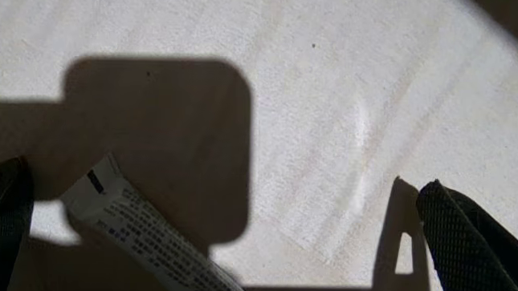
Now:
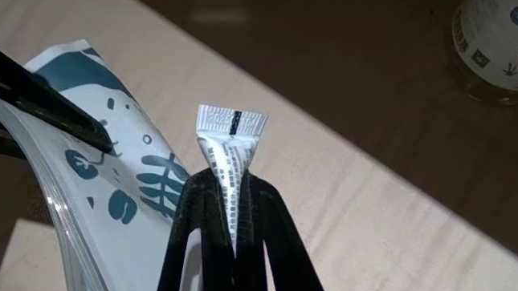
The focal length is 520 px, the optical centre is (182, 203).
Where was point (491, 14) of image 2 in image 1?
out of view
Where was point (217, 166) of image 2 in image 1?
moved
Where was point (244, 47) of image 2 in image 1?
out of view
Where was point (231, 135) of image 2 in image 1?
moved
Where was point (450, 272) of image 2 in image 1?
out of view
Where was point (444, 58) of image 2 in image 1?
out of view
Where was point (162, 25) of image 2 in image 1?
out of view
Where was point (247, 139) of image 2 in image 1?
moved
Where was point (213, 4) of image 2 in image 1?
out of view
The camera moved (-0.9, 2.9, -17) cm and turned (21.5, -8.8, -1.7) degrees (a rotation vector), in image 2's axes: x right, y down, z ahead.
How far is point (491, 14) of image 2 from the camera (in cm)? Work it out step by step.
Match in image 1: out of view, so can't triangulate
Estimated depth ≈ 25.6 cm
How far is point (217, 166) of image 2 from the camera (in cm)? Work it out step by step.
Match in image 1: it moved, so can't triangulate
Estimated depth ≈ 11.5 cm
